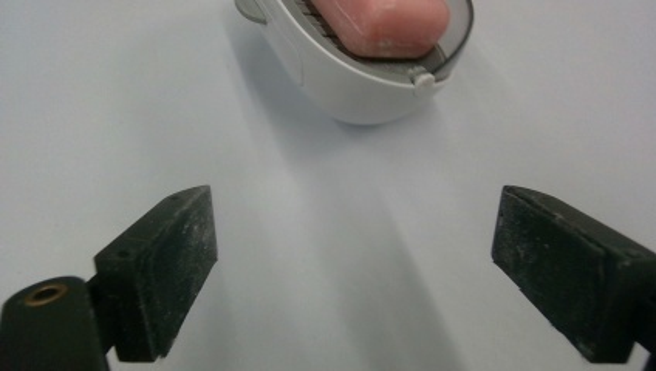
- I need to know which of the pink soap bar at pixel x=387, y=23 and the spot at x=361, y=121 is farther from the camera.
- the spot at x=361, y=121
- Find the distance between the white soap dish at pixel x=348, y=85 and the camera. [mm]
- around 135 mm
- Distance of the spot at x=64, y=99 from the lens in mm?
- around 197 mm
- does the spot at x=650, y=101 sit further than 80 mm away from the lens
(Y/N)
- Y
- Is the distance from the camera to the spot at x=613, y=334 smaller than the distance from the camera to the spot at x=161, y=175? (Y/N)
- Y
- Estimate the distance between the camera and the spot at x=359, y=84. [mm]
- around 133 mm
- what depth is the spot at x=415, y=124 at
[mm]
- around 183 mm
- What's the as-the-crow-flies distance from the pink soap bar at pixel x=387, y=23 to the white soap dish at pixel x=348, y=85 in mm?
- around 29 mm
